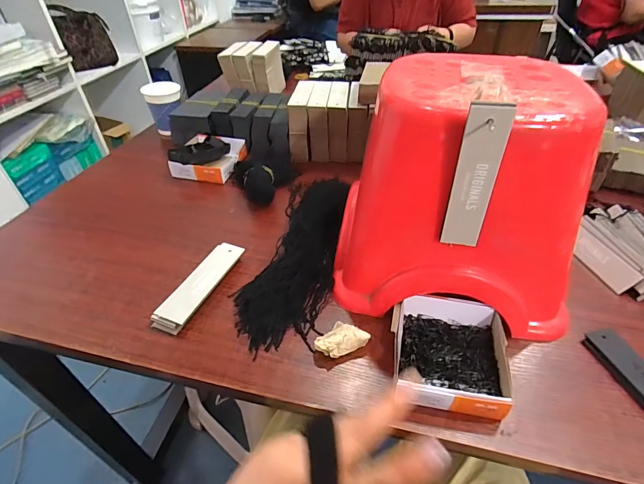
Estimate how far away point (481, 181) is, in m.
0.30
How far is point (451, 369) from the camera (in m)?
0.34
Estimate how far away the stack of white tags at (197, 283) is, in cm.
43.3
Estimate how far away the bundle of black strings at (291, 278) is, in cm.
48.6
